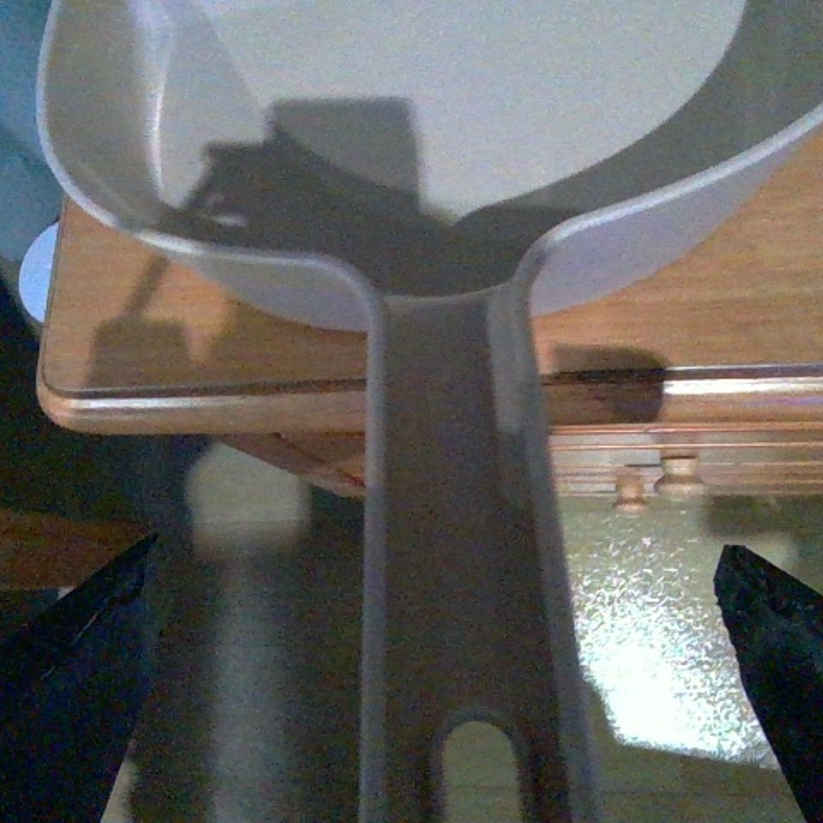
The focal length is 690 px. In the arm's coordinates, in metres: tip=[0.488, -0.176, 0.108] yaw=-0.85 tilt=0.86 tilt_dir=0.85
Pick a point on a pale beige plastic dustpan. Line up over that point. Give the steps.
Pale beige plastic dustpan: at (486, 103)
Going straight down, the gripper lands at: (442, 567)
Gap right in the image ≈ 0.013 m
Gap up in the image ≈ 0.145 m
Image right, in the arm's axes = (cos(yaw), sin(yaw)) = (cos(-0.85), sin(-0.85)) = (0.660, -0.751)
Image up, in the arm's axes = (-sin(yaw), cos(yaw)) = (0.751, 0.660)
Move = gap right · image right + gap up · image up = 0.013 · (0.660, -0.751) + 0.145 · (0.751, 0.660) = (0.117, 0.086) m
Goal = tip + move = (0.488, -0.176) + (0.117, 0.086) = (0.605, -0.090) m
Distance to move = √(0.117² + 0.086²) = 0.145 m
Lined up already (within 0.02 m)? 0.145 ≥ 0.02, so no
